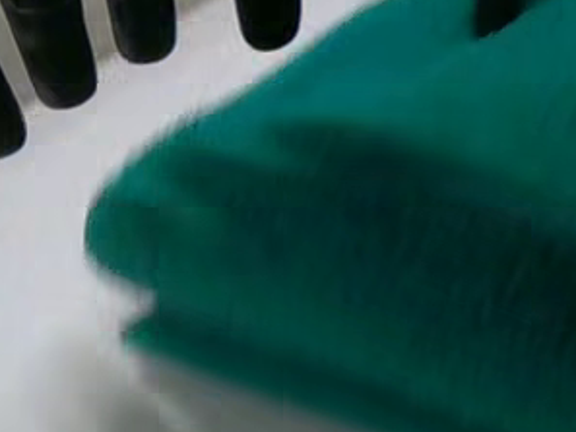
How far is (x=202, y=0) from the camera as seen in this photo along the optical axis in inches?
29.07

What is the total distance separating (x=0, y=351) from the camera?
27.5cm

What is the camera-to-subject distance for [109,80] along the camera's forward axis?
603 millimetres

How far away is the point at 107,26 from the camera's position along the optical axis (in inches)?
27.34

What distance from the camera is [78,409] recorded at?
0.231 meters

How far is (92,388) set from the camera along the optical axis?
237 mm

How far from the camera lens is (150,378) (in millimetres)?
231
